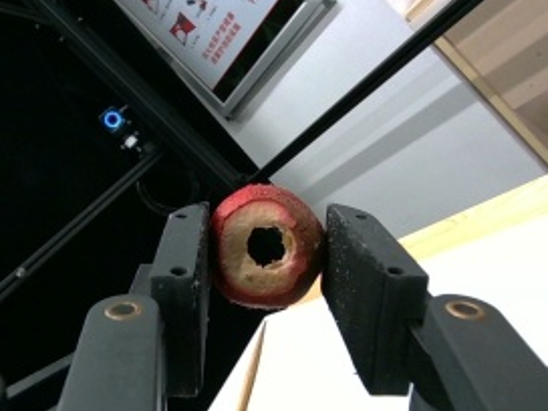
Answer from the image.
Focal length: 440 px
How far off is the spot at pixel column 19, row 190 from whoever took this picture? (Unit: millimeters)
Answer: 1234 mm
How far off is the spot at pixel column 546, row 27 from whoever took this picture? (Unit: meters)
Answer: 1.269 m
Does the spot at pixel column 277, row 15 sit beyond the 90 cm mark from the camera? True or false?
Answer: True
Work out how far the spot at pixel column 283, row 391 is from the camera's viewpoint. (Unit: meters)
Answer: 0.455 m
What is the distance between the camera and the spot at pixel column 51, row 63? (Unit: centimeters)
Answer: 142.8 cm
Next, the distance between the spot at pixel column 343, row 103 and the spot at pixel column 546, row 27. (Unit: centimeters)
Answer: 58.5 cm
